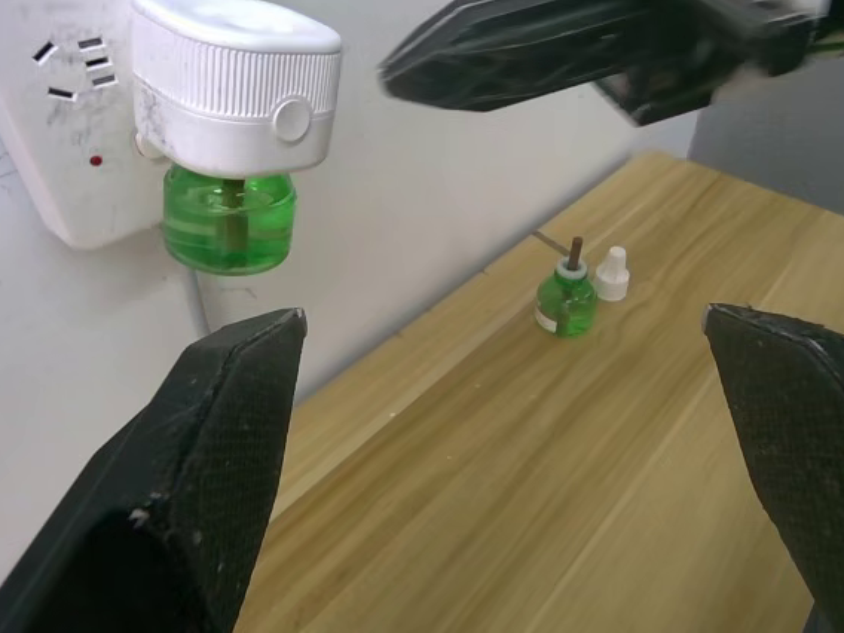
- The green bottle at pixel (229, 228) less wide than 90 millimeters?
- yes
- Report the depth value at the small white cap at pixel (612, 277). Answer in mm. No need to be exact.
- Looks like 461 millimeters.
